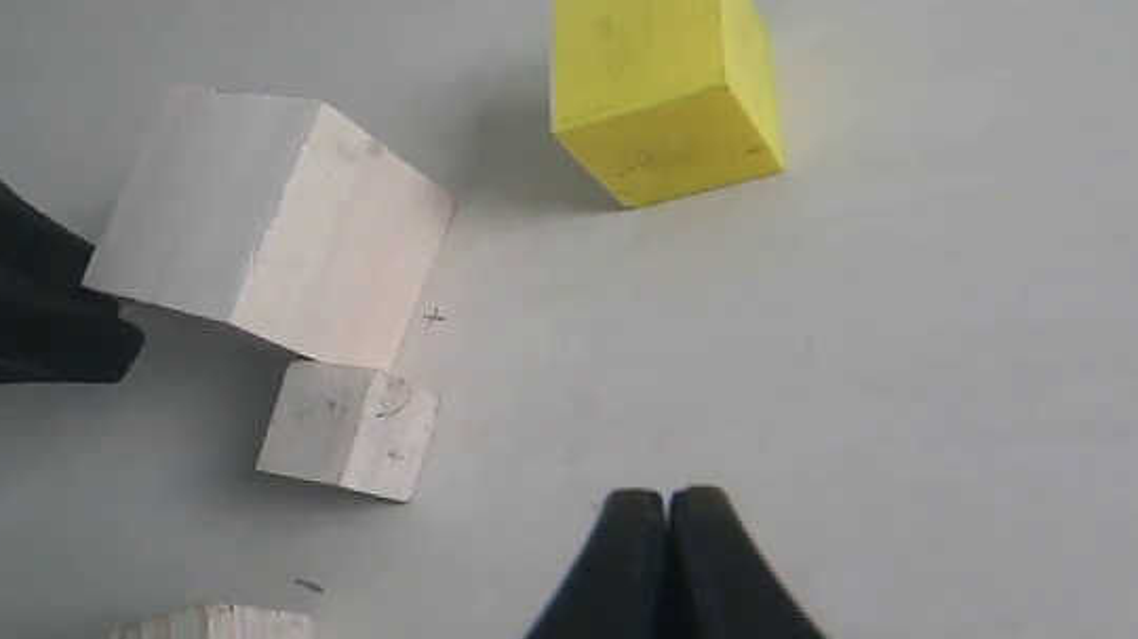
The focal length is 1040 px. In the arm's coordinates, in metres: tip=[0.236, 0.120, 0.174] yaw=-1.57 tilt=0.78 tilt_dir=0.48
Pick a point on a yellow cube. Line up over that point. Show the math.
Yellow cube: pixel (664, 106)
Where the gripper would land: (933, 606)
Offset right in the picture ≈ -0.065 m
Offset up in the picture ≈ 0.145 m
Picture right, in the arm's axes = (cos(yaw), sin(yaw)) = (cos(-1.57), sin(-1.57)) = (0.001, -1.000)
Picture up, in the arm's axes = (-sin(yaw), cos(yaw)) = (1.000, 0.001)
Move = offset right * picture right + offset up * picture up = -0.065 * (0.001, -1.000) + 0.145 * (1.000, 0.001) = (0.145, 0.065) m
New position = tip + move = (0.236, 0.120) + (0.145, 0.065) = (0.381, 0.185) m
Length of the move = sqrt(0.145^2 + 0.065^2) = 0.159 m
Lined up to begin with (within 0.02 m)? 0.159 >= 0.02, so no
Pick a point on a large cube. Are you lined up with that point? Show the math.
Large cube: pixel (266, 222)
Where the gripper would land: (933, 606)
Offset right in the picture ≈ -0.194 m
Offset up in the picture ≈ 0.115 m
Picture right, in the arm's axes = (cos(yaw), sin(yaw)) = (cos(-1.57), sin(-1.57)) = (0.001, -1.000)
Picture up, in the arm's axes = (-sin(yaw), cos(yaw)) = (1.000, 0.001)
Move = offset right * picture right + offset up * picture up = -0.194 * (0.001, -1.000) + 0.115 * (1.000, 0.001) = (0.115, 0.194) m
New position = tip + move = (0.236, 0.120) + (0.115, 0.194) = (0.351, 0.314) m
Length of the move = sqrt(0.115^2 + 0.194^2) = 0.226 m
Lined up (within 0.02 m)? 0.226 >= 0.02, so no
